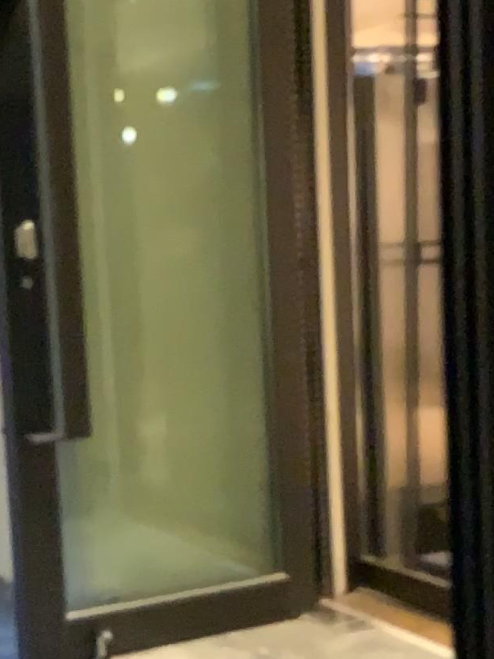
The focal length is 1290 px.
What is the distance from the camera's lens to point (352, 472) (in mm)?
3111

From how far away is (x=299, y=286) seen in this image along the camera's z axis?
3.35m

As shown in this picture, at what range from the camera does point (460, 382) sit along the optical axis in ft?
5.31

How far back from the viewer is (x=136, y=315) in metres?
3.21

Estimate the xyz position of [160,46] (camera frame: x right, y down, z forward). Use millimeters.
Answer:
(-216, -705, 3223)

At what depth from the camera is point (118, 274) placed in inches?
126

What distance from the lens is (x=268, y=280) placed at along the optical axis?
133 inches

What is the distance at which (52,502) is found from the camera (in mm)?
3004

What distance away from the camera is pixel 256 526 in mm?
3439

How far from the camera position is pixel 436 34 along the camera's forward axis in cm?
155
